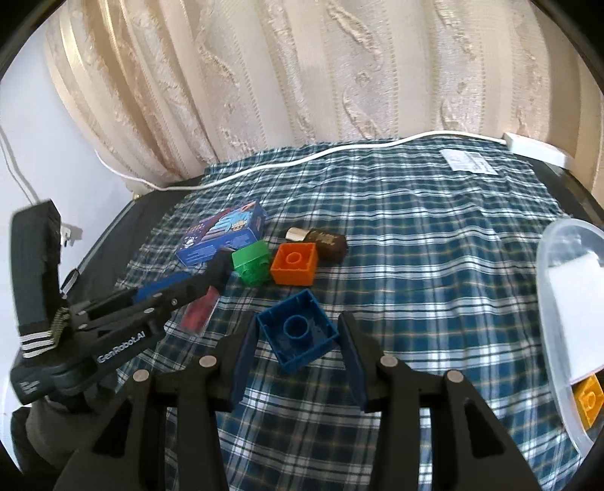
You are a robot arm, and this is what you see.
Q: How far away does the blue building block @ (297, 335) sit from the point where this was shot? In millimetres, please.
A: about 117 mm
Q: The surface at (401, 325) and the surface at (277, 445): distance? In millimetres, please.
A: about 116 mm
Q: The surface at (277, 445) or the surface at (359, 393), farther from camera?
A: the surface at (277, 445)
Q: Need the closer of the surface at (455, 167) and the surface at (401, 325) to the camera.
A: the surface at (401, 325)
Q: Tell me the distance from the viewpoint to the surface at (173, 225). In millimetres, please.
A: about 347 mm
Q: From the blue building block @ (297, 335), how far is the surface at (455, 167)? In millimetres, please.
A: about 307 mm
